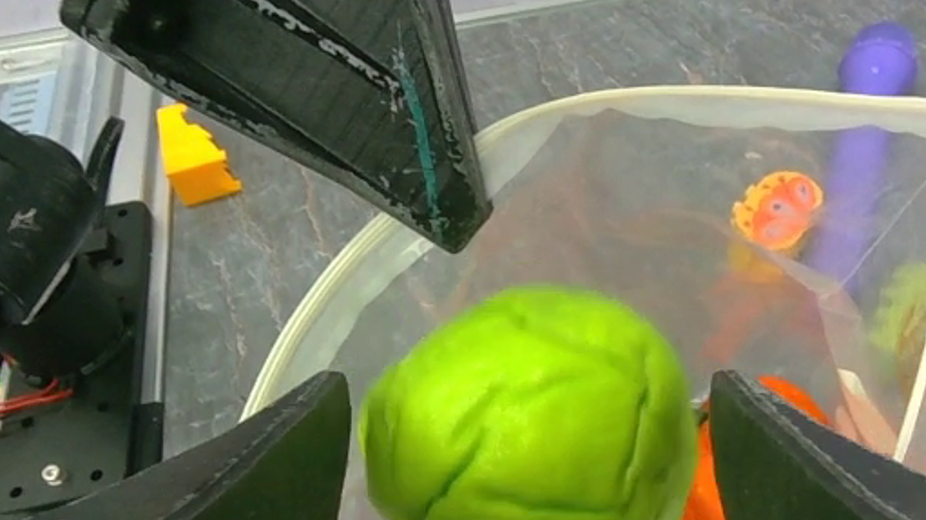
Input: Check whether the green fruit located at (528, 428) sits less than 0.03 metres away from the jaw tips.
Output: Yes.
